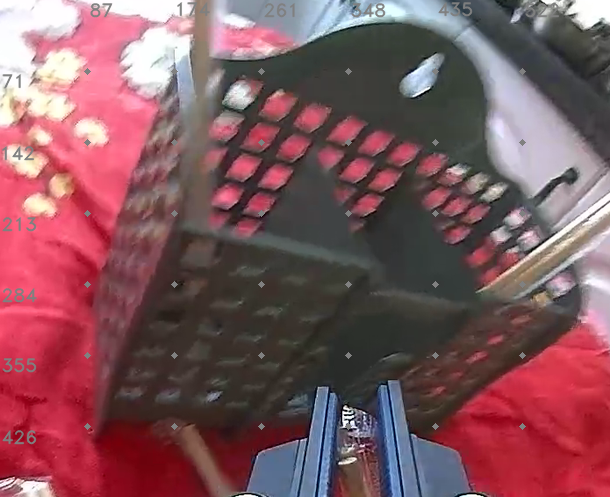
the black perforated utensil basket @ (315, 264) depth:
14.9 cm
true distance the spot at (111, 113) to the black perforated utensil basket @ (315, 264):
22.5 cm
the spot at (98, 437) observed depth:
18.0 cm
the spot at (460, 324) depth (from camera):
18.9 cm
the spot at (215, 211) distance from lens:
21.8 cm
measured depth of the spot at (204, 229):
13.1 cm
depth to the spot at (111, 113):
31.4 cm
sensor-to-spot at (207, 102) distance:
16.7 cm
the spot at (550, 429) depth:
30.9 cm
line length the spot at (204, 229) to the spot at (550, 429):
28.1 cm
